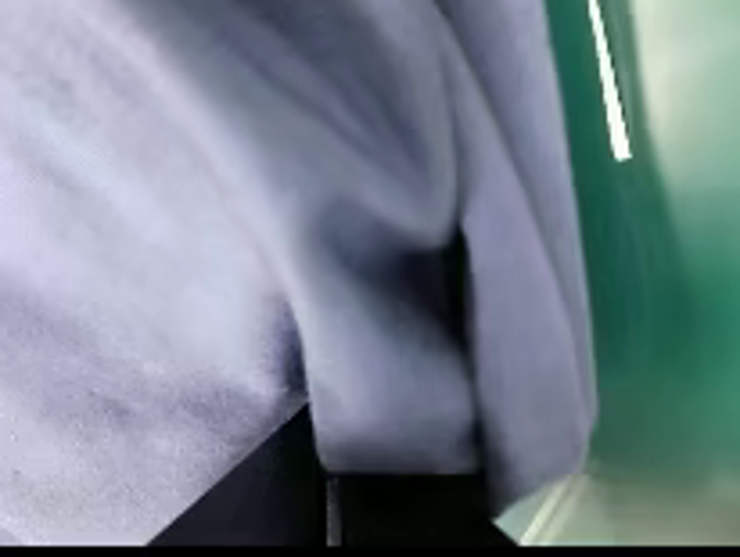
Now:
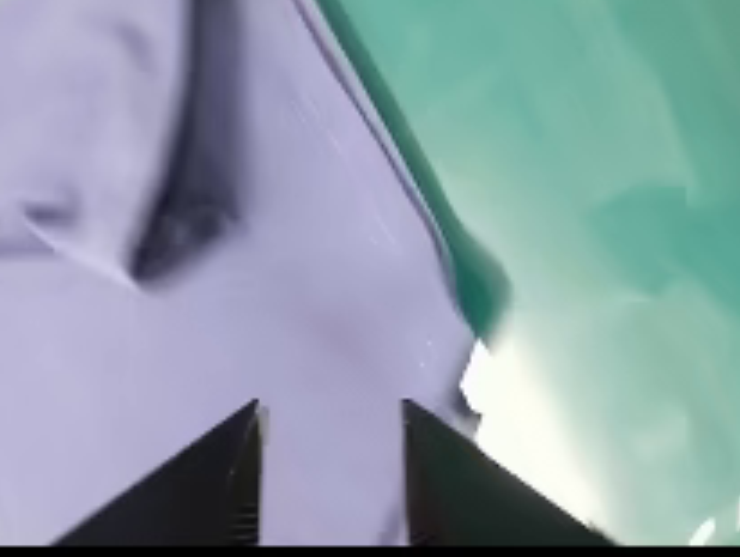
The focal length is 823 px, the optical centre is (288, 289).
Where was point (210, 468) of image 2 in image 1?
on the gripper
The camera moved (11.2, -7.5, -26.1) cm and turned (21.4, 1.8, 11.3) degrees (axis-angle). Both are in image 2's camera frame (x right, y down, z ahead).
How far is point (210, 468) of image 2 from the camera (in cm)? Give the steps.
Match in image 1: it moves with the camera, so can't triangulate
Depth by eye ≈ 15.5 cm
